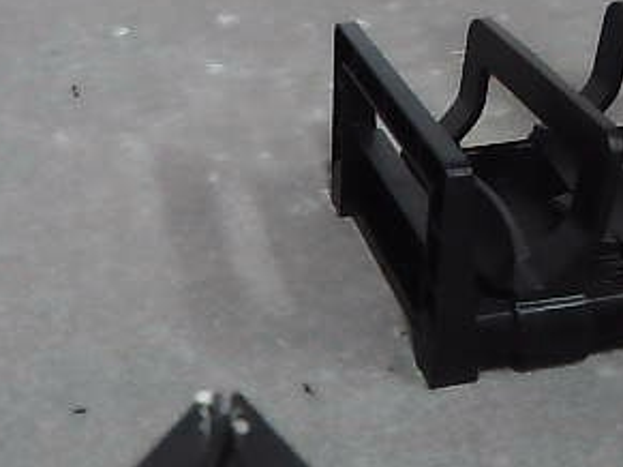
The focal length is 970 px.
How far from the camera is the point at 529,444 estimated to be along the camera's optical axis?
29.4cm

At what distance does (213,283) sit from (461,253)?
0.106 metres

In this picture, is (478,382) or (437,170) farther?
(478,382)

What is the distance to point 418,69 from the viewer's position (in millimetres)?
524

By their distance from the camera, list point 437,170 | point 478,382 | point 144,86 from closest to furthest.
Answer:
1. point 437,170
2. point 478,382
3. point 144,86

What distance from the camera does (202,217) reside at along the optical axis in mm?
399

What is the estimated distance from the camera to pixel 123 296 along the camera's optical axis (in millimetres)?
352

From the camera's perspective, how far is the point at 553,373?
1.049ft

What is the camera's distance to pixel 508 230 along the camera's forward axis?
336 millimetres

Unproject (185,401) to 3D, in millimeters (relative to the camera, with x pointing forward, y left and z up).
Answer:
(306, 40, -54)

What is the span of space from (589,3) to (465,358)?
1.168ft

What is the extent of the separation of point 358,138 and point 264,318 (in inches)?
3.22

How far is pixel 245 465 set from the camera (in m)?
0.106

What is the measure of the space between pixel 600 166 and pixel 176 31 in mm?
341

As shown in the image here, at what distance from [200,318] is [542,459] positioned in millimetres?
123

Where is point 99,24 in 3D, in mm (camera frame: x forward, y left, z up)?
(585, 129, 128)

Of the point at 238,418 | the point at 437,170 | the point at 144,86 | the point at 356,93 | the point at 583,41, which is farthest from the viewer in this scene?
the point at 583,41

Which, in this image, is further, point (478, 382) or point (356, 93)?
point (356, 93)

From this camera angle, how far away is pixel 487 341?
1.035ft

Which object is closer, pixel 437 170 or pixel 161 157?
pixel 437 170

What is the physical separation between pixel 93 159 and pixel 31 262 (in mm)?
84

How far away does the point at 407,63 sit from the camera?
1.746ft

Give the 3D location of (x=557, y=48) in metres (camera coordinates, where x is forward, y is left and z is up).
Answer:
(0.547, -0.134, 0.101)
